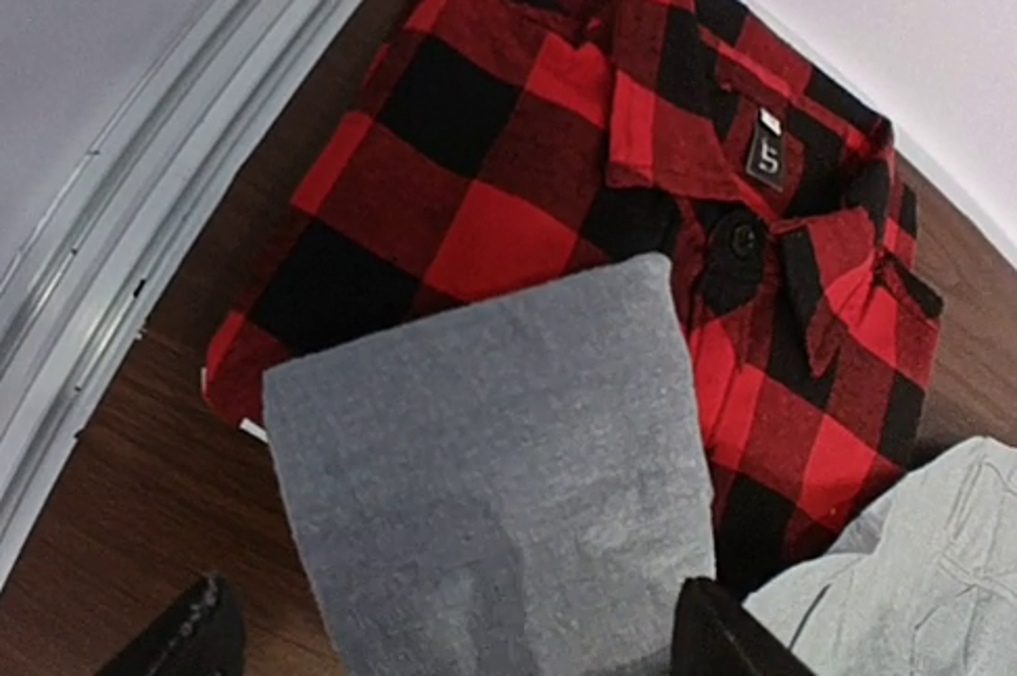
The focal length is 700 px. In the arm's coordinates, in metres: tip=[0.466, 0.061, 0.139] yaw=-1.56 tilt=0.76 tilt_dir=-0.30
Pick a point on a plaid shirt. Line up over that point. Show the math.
Plaid shirt: at (475, 213)
Going straight down, the gripper lands at: (343, 527)
Gap right in the picture ~ 0.032 m
Gap up in the picture ~ 0.097 m
Picture right, in the arm's axes = (cos(yaw), sin(yaw)) = (cos(-1.56), sin(-1.56)) = (0.011, -1.000)
Picture up, in the arm's axes = (-sin(yaw), cos(yaw)) = (1.000, 0.011)
Move = gap right * picture right + gap up * picture up = 0.032 * (0.011, -1.000) + 0.097 * (1.000, 0.011) = (0.097, -0.031) m
Goal = tip + move = (0.466, 0.061) + (0.097, -0.031) = (0.563, 0.030) m
Length of the move = sqrt(0.097**2 + (-0.031)**2) = 0.102 m
Already lined up (within 0.02 m)? 0.102 >= 0.02, so no
